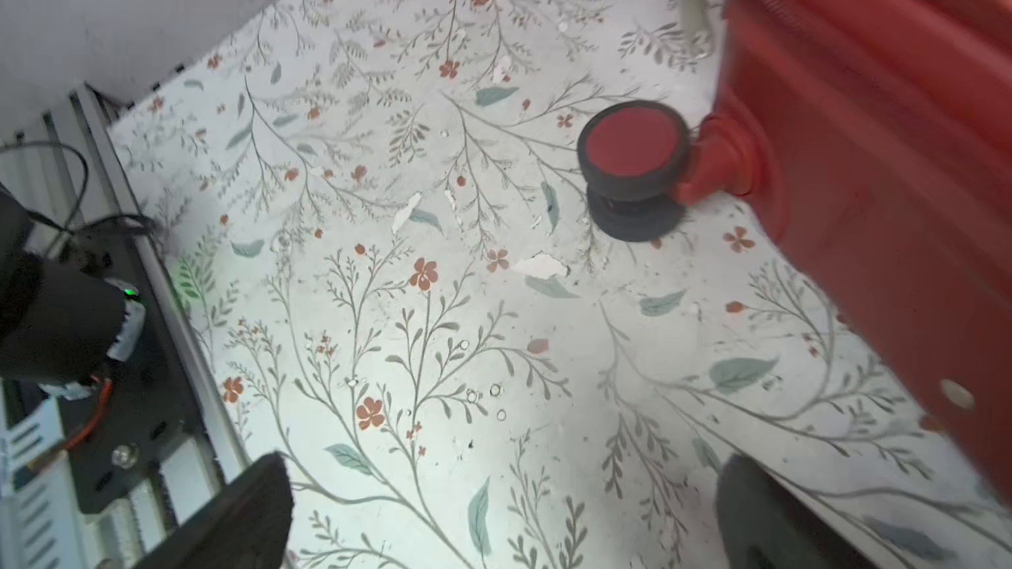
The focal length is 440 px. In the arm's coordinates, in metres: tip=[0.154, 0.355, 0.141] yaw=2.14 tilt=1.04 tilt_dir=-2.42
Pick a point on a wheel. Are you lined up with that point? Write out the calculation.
Wheel: pixel (636, 139)
Going straight down, the gripper lands at: (579, 510)
Error right in the image ≈ 0.047 m
Error up in the image ≈ 0.152 m
Image right, in the arm's axes = (cos(yaw), sin(yaw)) = (cos(2.14), sin(2.14)) = (-0.539, 0.842)
Image up, in the arm's axes = (-sin(yaw), cos(yaw)) = (-0.842, -0.539)
Move = error right · image right + error up · image up = 0.047 · (-0.539, 0.842) + 0.152 · (-0.842, -0.539) = (-0.153, -0.042) m
Goal = tip + move = (0.154, 0.355) + (-0.153, -0.042) = (0.001, 0.313) m
Length of the move = √((-0.153)² + (-0.042)²) = 0.159 m
Lined up (within 0.02 m)? 0.159 ≥ 0.02, so no
